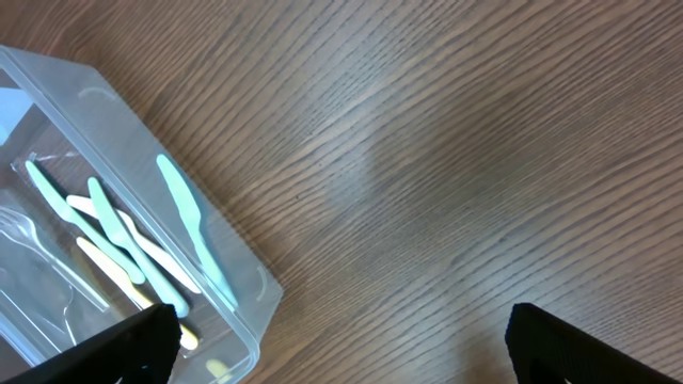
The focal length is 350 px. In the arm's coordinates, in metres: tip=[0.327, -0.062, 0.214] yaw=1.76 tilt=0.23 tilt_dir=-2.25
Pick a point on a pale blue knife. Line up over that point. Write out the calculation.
Pale blue knife: pixel (186, 203)
Going straight down, the gripper lands at: (377, 168)
Offset right in the picture: about -0.184 m
Offset up in the picture: about -0.038 m
Picture right, in the arm's axes = (cos(yaw), sin(yaw)) = (cos(1.76), sin(1.76)) = (-0.188, 0.982)
Picture up, in the arm's axes = (-sin(yaw), cos(yaw)) = (-0.982, -0.188)
Move = offset right * picture right + offset up * picture up = -0.184 * (-0.188, 0.982) + (-0.038) * (-0.982, -0.188) = (0.072, -0.174) m
New position = tip + move = (0.327, -0.062) + (0.072, -0.174) = (0.399, -0.236) m
Length of the move = sqrt(0.072^2 + (-0.174)^2) = 0.188 m
Already lined up (within 0.02 m)? 0.188 >= 0.02, so no
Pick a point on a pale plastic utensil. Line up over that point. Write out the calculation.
Pale plastic utensil: pixel (108, 266)
Going straight down, the gripper lands at: (377, 168)
Offset right in the picture: about -0.289 m
Offset up in the picture: about -0.115 m
Picture right, in the arm's axes = (cos(yaw), sin(yaw)) = (cos(1.76), sin(1.76)) = (-0.188, 0.982)
Picture up, in the arm's axes = (-sin(yaw), cos(yaw)) = (-0.982, -0.188)
Move = offset right * picture right + offset up * picture up = -0.289 * (-0.188, 0.982) + (-0.115) * (-0.982, -0.188) = (0.167, -0.262) m
New position = tip + move = (0.327, -0.062) + (0.167, -0.262) = (0.494, -0.324) m
Length of the move = sqrt(0.167^2 + (-0.262)^2) = 0.311 m
Already lined up (within 0.02 m)? 0.311 >= 0.02, so no
